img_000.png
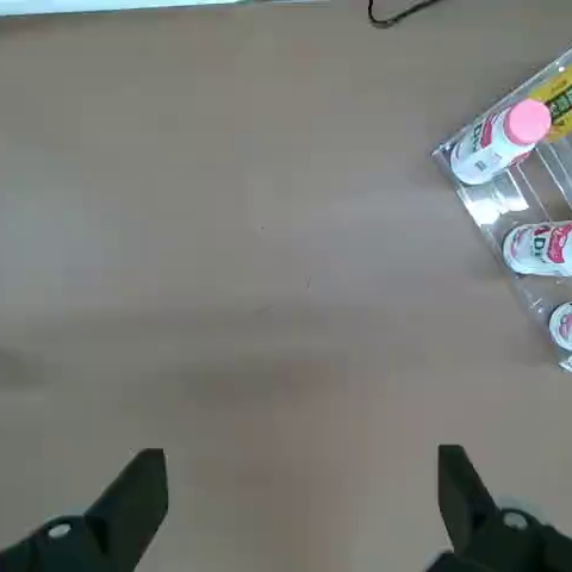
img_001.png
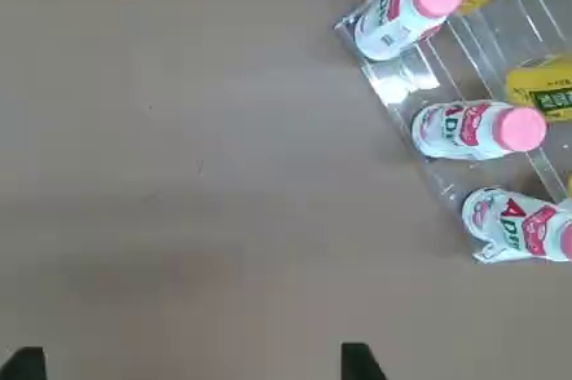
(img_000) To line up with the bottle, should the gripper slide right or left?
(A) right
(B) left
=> A
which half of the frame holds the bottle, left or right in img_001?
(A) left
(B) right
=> B
